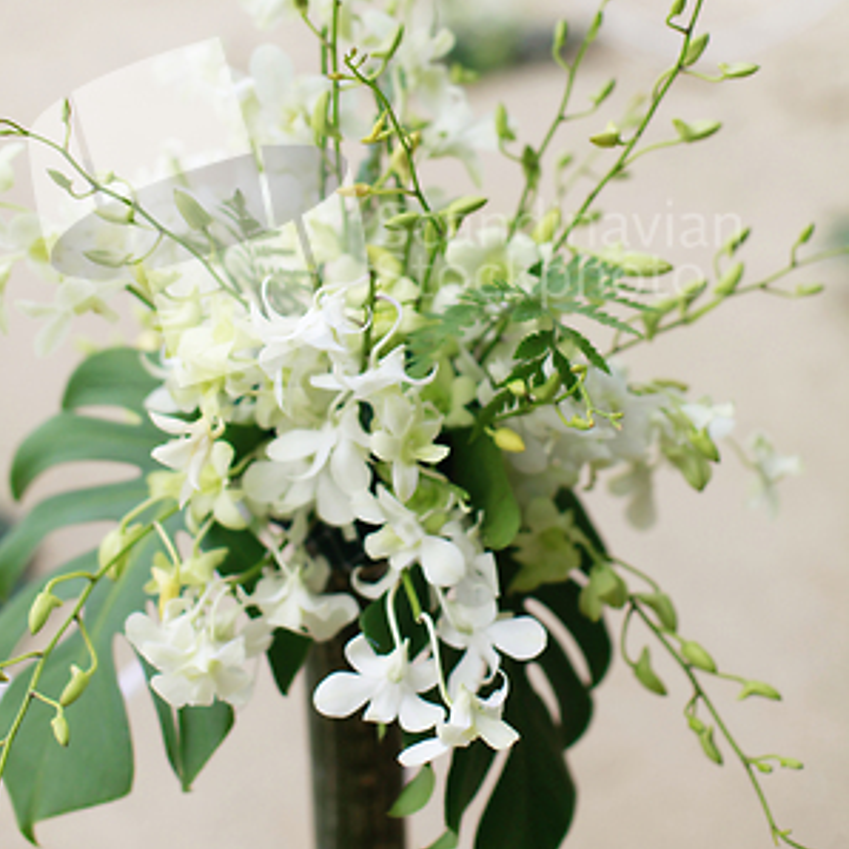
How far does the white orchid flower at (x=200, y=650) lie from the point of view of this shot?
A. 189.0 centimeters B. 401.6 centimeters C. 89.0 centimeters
C
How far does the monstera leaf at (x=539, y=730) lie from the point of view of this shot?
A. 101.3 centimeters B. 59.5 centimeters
A
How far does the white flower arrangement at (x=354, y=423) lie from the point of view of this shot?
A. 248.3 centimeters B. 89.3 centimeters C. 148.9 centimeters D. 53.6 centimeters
B
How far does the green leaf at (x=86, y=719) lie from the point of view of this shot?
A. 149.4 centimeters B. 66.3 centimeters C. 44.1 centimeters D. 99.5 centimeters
D
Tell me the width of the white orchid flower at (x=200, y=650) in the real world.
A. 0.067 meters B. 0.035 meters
A
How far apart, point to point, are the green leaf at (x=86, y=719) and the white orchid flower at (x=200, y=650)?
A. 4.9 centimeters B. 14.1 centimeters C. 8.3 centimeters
B
